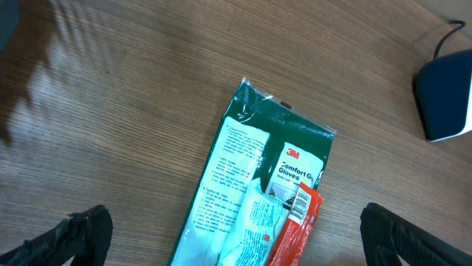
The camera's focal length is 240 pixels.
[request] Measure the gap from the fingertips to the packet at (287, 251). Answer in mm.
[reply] 176 millimeters
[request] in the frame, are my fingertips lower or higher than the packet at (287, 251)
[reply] higher
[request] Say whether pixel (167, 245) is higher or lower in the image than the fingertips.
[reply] lower
